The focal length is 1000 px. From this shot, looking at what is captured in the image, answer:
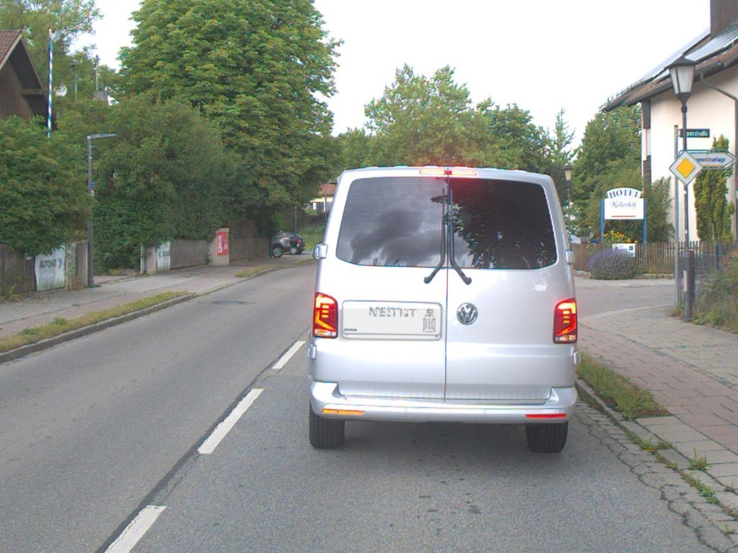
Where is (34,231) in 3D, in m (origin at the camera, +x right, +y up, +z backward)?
(-7.01, 0.92, -21.15)

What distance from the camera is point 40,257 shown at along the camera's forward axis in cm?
2241

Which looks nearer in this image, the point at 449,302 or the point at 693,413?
the point at 449,302

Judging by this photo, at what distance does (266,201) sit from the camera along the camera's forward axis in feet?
151

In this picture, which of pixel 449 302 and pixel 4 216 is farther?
pixel 4 216

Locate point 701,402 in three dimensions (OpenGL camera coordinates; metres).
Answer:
(2.98, -1.08, -8.95)

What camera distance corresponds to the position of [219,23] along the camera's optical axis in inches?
1775

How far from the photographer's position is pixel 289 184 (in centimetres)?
4650

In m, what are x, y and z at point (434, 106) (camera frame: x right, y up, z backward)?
(5.09, 12.57, -76.83)

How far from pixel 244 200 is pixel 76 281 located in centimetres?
2043

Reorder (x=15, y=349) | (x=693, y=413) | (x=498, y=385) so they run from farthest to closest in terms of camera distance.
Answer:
(x=15, y=349)
(x=693, y=413)
(x=498, y=385)

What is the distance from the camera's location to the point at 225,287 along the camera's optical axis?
28.4 metres

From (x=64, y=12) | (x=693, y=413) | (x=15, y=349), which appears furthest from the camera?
(x=64, y=12)

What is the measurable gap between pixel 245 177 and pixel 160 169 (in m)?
12.4

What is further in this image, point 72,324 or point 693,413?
point 72,324

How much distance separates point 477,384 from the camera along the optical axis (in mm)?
6395

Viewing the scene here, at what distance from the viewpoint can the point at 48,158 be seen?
70.9ft

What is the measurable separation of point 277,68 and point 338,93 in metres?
5.28

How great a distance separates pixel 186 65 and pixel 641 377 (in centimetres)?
3760

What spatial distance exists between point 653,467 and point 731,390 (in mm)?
3189

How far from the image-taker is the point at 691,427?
7971 mm

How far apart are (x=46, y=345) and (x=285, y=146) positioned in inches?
1324

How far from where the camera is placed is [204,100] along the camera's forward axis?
147 feet
